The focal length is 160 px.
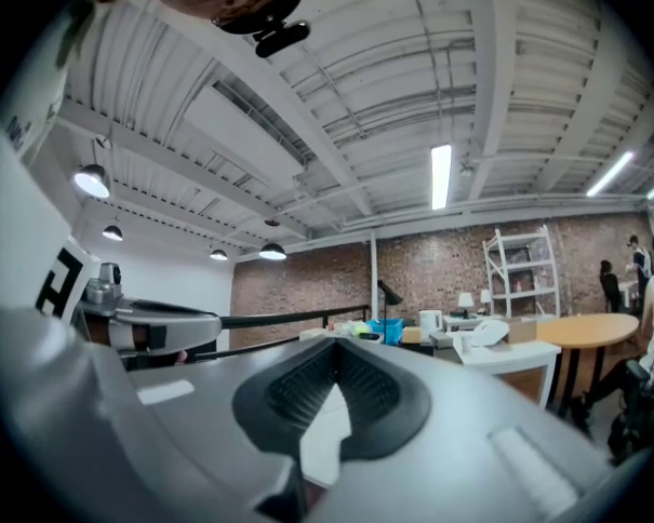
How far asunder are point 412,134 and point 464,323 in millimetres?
2471

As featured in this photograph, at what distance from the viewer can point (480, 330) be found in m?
0.88

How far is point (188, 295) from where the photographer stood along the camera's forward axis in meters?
4.57

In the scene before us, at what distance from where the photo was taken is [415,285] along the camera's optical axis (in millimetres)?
2715

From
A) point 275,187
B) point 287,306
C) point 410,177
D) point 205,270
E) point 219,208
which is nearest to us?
point 410,177

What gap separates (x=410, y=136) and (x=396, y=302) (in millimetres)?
1925

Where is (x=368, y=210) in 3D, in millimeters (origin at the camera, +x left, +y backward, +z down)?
(-745, -2828, -941)

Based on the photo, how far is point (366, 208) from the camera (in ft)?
9.08

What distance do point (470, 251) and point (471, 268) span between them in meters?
0.31

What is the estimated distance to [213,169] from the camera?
209.3 cm

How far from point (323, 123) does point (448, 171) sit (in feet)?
4.78

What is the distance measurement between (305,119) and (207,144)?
1.18m

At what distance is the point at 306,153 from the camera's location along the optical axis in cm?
194.0

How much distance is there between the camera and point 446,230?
256.7cm

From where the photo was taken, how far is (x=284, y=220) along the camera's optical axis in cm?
358.7

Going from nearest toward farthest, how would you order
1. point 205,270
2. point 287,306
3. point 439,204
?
1. point 439,204
2. point 287,306
3. point 205,270

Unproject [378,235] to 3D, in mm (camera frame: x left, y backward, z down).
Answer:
(-1088, -3281, -559)

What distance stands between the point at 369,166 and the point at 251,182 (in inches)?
75.89

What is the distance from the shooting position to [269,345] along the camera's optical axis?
1133 millimetres

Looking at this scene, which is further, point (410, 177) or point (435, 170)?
point (410, 177)

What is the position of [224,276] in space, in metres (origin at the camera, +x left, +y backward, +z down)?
(4.010, -5.801, 0.573)

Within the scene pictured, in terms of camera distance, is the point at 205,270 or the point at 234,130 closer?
the point at 234,130

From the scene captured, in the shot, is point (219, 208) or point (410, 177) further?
point (219, 208)
